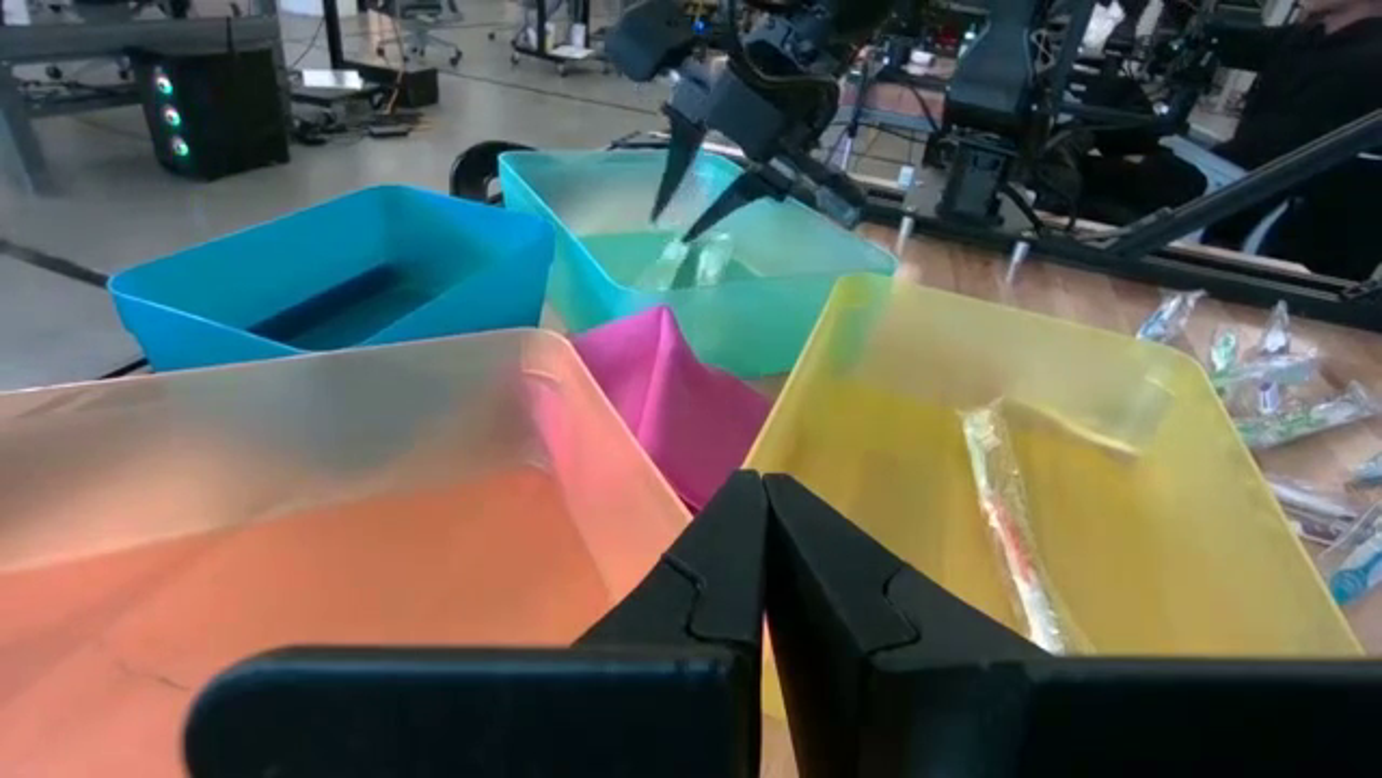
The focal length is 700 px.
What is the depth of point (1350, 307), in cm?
72.0
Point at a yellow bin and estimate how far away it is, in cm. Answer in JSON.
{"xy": [1173, 554], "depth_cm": 34.6}
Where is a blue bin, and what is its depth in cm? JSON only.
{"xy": [400, 262], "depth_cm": 51.7}
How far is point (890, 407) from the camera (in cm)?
45.3
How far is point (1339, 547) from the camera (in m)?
0.378
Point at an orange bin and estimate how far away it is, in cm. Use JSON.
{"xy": [400, 495], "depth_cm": 33.1}
